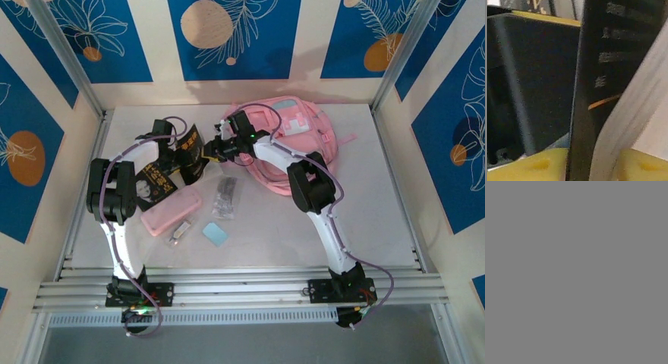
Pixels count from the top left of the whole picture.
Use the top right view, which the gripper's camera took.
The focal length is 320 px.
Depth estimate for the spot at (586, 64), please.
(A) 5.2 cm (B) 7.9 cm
B
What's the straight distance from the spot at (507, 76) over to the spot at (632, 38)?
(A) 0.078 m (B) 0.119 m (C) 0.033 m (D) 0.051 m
D
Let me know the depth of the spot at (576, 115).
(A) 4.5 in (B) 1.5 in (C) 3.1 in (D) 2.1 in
C
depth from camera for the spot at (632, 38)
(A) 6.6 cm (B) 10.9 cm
B
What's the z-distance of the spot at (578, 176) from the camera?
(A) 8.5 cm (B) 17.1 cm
A
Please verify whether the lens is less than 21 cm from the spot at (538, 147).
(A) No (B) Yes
B
